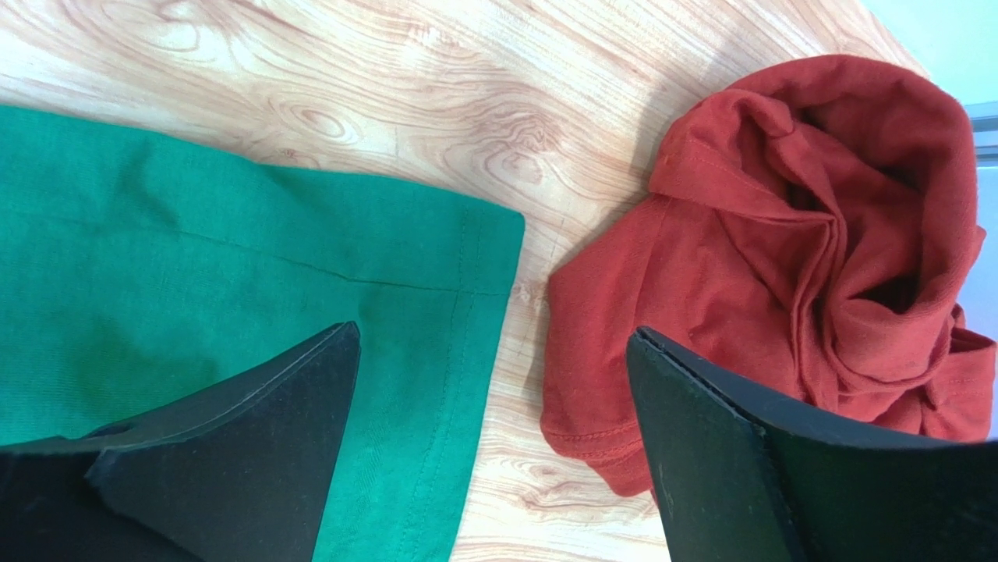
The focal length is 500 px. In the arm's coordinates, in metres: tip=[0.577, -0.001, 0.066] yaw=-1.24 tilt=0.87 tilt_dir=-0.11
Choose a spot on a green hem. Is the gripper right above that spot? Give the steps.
Green hem: at (235, 269)
Where the gripper would land: (444, 315)
Offset right in the picture ≈ -0.067 m
Offset up in the picture ≈ 0.020 m
Picture right, in the arm's axes = (cos(yaw), sin(yaw)) = (cos(-1.24), sin(-1.24)) = (0.325, -0.946)
Picture up, in the arm's axes = (-sin(yaw), cos(yaw)) = (0.946, 0.325)
Move = offset right × picture right + offset up × picture up = -0.067 × (0.325, -0.946) + 0.020 × (0.946, 0.325) = (-0.003, 0.070) m
Target = tip + move = (0.577, -0.001) + (-0.003, 0.070) = (0.574, 0.069) m
Distance to move = √((-0.003)² + 0.070²) = 0.070 m
Lined up (within 0.02 m)? 0.070 ≥ 0.02, so no
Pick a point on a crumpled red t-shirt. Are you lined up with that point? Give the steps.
Crumpled red t-shirt: at (797, 257)
Where the gripper would land: (444, 315)
Offset right in the picture ≈ 0.135 m
Offset up in the picture ≈ 0.019 m
Picture right, in the arm's axes = (cos(yaw), sin(yaw)) = (cos(-1.24), sin(-1.24)) = (0.325, -0.946)
Picture up, in the arm's axes = (-sin(yaw), cos(yaw)) = (0.946, 0.325)
Move = offset right × picture right + offset up × picture up = 0.135 × (0.325, -0.946) + 0.019 × (0.946, 0.325) = (0.062, -0.122) m
Target = tip + move = (0.577, -0.001) + (0.062, -0.122) = (0.639, -0.123) m
Distance to move = √(0.062² + (-0.122)²) = 0.137 m
Lined up (within 0.02 m)? 0.137 ≥ 0.02, so no
